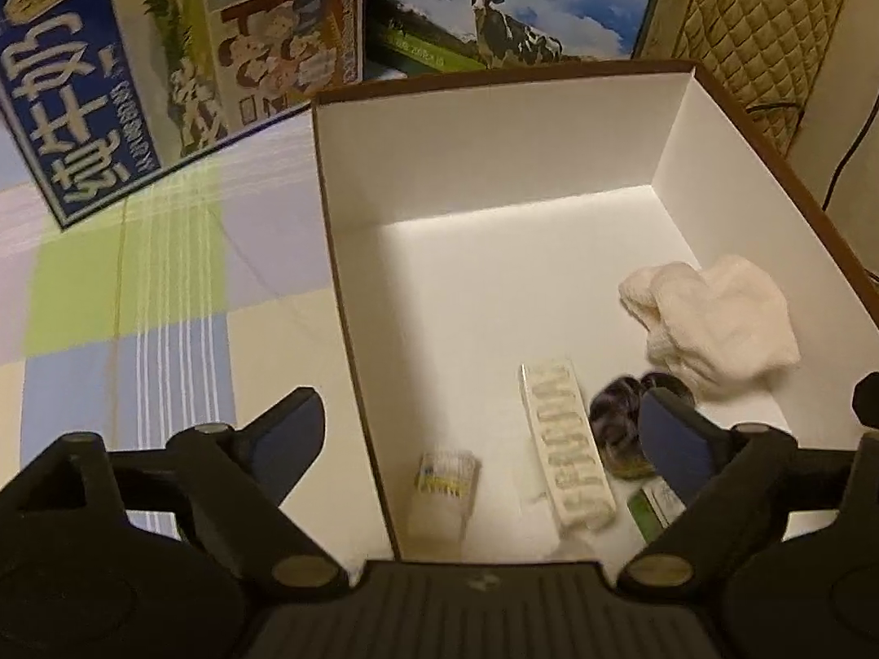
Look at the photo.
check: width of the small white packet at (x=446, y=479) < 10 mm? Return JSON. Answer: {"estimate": false}
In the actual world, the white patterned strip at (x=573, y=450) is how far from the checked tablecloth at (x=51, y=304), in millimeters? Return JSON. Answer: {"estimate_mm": 342}
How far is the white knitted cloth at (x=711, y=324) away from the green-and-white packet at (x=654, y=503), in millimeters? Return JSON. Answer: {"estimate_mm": 100}
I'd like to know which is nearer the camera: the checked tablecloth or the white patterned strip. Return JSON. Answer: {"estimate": "white patterned strip"}
